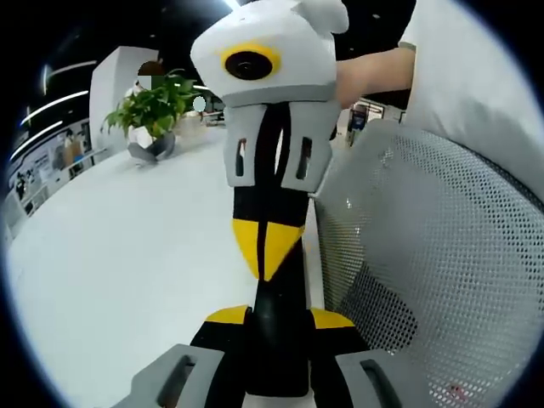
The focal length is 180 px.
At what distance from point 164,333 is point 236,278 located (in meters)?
0.08

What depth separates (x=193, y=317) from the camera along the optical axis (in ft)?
0.37

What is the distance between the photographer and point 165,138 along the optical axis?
45.7 cm

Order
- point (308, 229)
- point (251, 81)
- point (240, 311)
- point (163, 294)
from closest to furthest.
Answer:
point (251, 81), point (240, 311), point (163, 294), point (308, 229)

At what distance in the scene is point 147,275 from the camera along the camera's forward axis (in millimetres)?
134

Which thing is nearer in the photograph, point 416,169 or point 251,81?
point 251,81

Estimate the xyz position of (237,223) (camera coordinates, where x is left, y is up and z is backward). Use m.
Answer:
(0.031, -0.003, -0.122)

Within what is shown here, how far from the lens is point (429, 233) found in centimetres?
10.0

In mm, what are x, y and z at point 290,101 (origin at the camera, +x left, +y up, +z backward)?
(-5, 71, -91)

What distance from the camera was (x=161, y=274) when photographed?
0.14 meters

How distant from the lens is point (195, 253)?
16.9cm

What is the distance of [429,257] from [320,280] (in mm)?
98

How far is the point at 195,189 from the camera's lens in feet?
0.94

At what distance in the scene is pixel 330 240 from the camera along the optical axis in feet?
0.68

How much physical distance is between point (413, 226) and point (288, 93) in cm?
13.2

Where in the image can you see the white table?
[127, 255]

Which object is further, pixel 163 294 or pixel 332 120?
pixel 163 294

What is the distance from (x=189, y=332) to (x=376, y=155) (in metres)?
0.26

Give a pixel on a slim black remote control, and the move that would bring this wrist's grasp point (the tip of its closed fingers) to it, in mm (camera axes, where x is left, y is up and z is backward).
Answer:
(274, 340), offset (2, -19, 37)

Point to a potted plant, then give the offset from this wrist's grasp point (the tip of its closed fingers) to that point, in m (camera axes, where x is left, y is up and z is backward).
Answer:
(154, 110), offset (0.408, 0.401, -0.263)
